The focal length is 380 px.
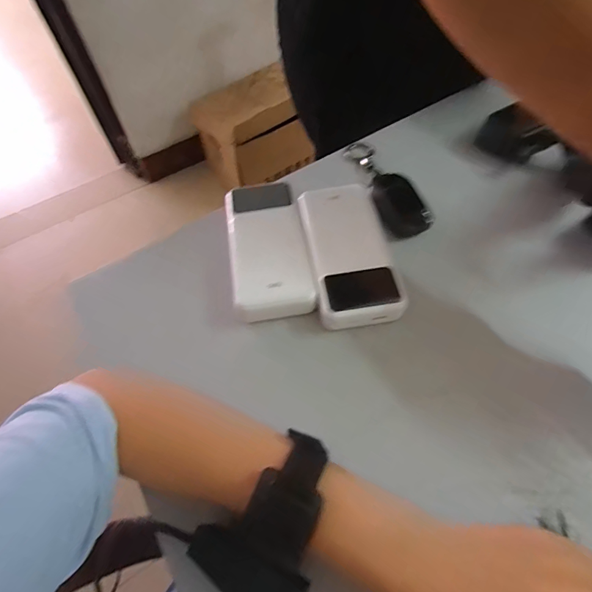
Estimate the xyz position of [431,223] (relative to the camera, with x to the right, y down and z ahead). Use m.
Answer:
(0.130, -0.070, 0.366)

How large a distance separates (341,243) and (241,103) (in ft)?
4.079

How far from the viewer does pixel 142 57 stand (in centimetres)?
112.3

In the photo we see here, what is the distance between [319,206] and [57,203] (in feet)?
4.812

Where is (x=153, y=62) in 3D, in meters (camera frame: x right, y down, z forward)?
(-0.450, -0.740, 1.150)

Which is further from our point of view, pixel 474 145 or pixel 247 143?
pixel 247 143

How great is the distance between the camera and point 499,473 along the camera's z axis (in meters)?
0.273

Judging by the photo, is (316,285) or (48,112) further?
(48,112)

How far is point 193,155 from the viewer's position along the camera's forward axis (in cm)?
148.2

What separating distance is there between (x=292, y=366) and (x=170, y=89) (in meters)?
1.265

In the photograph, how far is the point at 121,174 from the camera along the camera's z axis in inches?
57.40

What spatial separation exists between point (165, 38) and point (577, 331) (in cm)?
130.7

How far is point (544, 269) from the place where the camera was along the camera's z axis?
350 mm

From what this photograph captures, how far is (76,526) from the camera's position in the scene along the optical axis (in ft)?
0.681

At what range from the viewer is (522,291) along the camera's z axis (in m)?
0.346

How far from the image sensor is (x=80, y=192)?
1451 millimetres

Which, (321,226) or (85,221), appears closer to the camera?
(321,226)

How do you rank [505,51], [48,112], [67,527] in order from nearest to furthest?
[67,527] < [505,51] < [48,112]

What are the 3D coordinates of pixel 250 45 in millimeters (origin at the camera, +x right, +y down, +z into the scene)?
(-152, -850, 1233)

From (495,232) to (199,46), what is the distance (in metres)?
1.216

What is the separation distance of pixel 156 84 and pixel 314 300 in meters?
1.222

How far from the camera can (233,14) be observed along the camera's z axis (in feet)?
3.784

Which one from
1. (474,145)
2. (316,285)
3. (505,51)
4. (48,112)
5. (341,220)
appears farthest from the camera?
(48,112)
